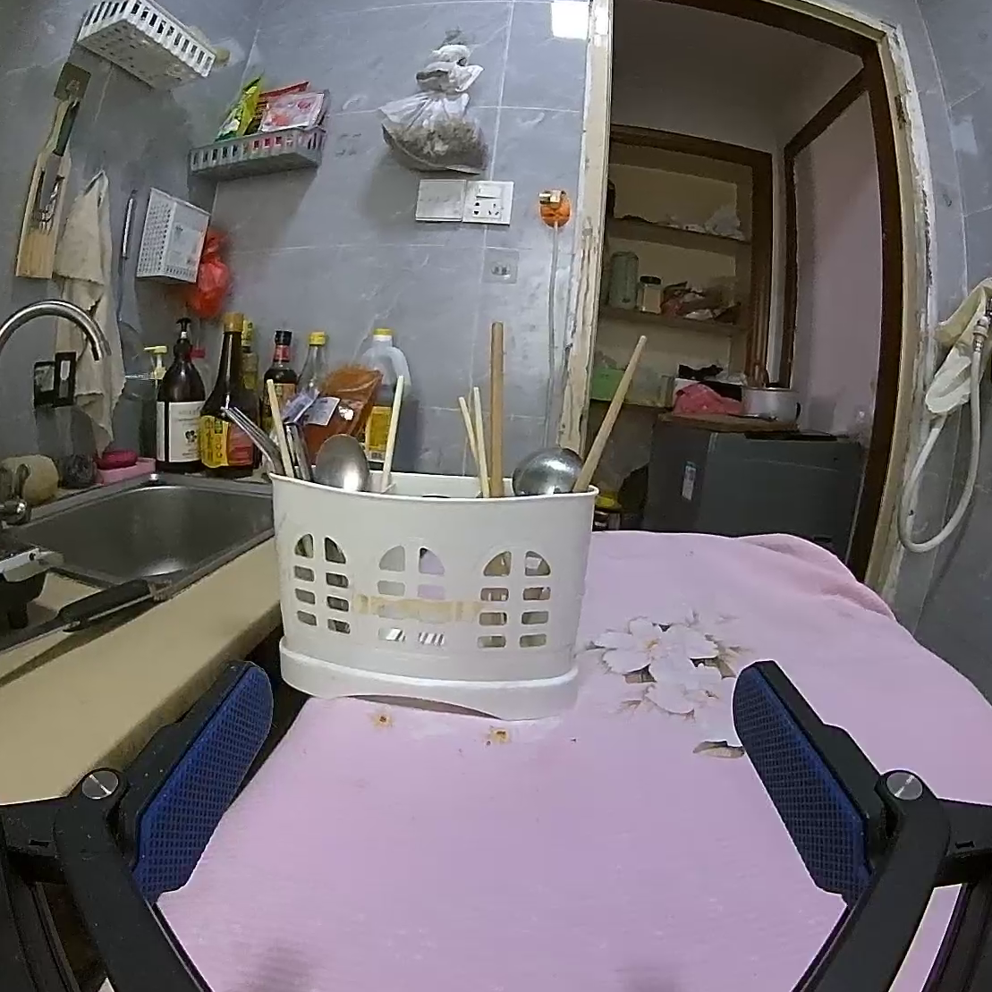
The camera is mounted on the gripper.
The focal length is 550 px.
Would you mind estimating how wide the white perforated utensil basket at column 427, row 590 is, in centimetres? 17.3 cm.
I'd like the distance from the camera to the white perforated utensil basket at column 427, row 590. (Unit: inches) 11.1 in.
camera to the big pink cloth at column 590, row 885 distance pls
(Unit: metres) 0.176 m.
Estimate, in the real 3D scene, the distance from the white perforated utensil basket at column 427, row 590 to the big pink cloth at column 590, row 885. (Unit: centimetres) 16.6 cm.
